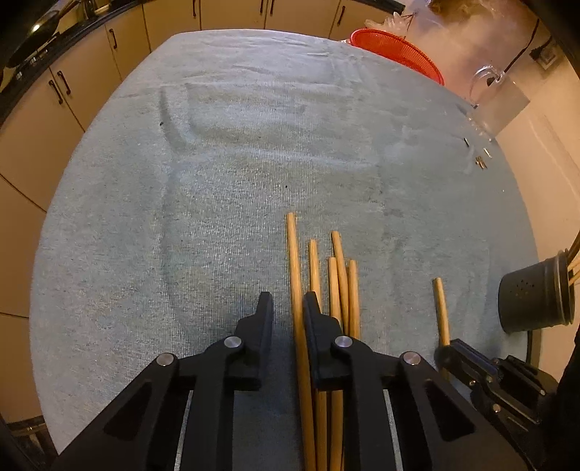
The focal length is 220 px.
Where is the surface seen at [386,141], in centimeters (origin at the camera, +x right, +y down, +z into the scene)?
(9.9, -10.1, 19.3)

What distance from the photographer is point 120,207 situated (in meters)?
0.129

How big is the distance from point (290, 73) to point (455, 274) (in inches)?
10.88

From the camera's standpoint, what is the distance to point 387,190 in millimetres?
171

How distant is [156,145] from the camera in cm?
15.0

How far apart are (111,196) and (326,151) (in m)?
0.179

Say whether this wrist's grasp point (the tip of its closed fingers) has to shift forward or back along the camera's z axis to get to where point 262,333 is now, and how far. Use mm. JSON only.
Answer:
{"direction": "back", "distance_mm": 44}

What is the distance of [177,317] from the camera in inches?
4.55

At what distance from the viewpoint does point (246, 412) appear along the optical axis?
104mm

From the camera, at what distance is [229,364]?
0.069 metres

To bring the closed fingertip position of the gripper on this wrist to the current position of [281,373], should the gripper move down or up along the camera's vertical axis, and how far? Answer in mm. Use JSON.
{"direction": "down", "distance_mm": 44}

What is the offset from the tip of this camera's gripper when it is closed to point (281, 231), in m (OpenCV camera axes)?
(-0.004, -0.041, 0.013)

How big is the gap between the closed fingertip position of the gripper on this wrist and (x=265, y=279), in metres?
0.018

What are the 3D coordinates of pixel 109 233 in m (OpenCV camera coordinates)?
(-0.128, -0.006, 0.122)

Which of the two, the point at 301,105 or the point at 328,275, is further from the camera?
the point at 301,105

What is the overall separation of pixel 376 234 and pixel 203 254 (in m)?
0.120

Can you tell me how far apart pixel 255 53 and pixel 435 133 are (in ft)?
0.867

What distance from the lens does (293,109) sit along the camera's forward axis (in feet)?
0.609

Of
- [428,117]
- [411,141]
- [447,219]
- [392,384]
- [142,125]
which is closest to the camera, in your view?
[392,384]

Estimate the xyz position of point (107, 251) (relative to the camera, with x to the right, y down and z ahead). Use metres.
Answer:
(-0.126, 0.007, 0.118)

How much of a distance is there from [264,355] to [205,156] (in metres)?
0.143

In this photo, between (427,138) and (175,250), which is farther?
(427,138)

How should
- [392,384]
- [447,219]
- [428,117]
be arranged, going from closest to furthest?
[392,384] → [447,219] → [428,117]

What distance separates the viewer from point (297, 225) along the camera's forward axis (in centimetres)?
14.7

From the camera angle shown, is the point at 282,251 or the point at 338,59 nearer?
the point at 282,251

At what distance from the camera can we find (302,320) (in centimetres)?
12.4

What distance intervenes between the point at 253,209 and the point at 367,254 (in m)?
0.083
